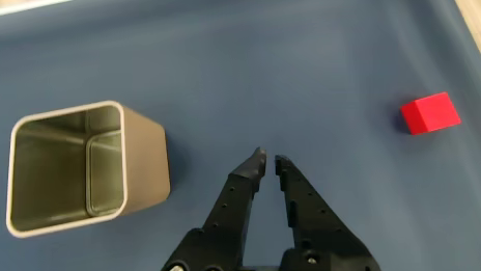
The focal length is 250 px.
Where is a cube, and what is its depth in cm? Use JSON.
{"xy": [429, 113], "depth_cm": 21.7}
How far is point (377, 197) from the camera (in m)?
0.22
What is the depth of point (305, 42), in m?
0.26
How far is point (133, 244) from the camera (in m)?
0.20
